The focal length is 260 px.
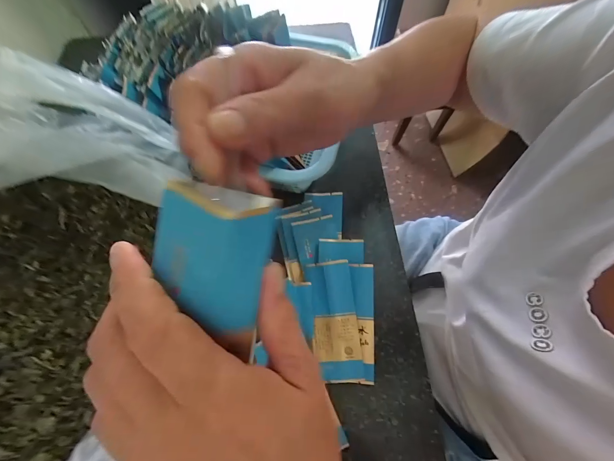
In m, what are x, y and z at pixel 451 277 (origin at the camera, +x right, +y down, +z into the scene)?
(0.179, 0.059, 0.322)

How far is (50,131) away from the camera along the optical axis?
9.94 inches

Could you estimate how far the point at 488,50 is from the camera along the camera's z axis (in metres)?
0.251

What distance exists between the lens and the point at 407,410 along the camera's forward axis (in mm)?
279

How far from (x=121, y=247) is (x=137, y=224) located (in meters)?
0.168

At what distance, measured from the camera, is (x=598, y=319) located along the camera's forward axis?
0.513 feet

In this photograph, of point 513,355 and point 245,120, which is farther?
point 513,355

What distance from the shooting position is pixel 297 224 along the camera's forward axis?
0.330 metres

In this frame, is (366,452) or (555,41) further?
(366,452)

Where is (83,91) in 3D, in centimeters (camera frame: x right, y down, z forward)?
(-18.3, -11.4, 21.3)

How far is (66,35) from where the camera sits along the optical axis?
558 millimetres

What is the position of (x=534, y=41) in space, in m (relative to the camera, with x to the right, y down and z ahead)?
(0.195, -0.162, 0.223)

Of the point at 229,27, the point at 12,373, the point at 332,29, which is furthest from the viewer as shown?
the point at 332,29

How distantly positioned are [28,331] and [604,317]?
406 mm

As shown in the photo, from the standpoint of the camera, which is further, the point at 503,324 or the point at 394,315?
the point at 394,315

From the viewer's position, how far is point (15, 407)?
17.0cm

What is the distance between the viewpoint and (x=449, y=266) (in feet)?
1.104

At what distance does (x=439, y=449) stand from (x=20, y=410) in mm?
350

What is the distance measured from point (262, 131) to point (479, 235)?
0.277m

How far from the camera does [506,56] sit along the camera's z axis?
0.242m

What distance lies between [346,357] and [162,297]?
23.3 cm

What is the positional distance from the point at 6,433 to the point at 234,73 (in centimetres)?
25.2

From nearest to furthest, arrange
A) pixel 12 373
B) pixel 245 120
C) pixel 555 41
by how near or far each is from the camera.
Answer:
pixel 245 120 < pixel 12 373 < pixel 555 41
